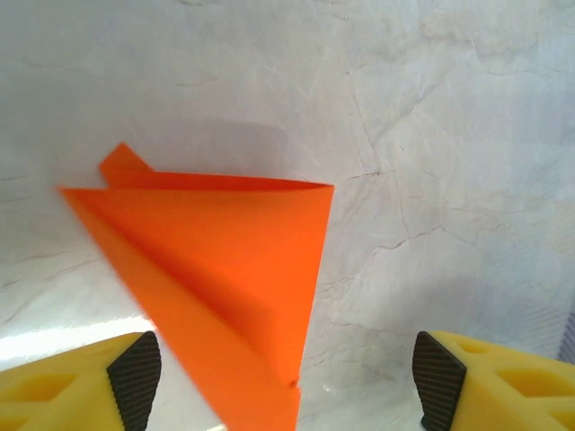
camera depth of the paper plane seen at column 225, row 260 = 149 millimetres
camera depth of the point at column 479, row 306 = 321 millimetres
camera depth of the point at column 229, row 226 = 147 millimetres
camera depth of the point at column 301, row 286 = 181 millimetres
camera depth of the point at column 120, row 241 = 126 millimetres
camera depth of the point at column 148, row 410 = 88 millimetres
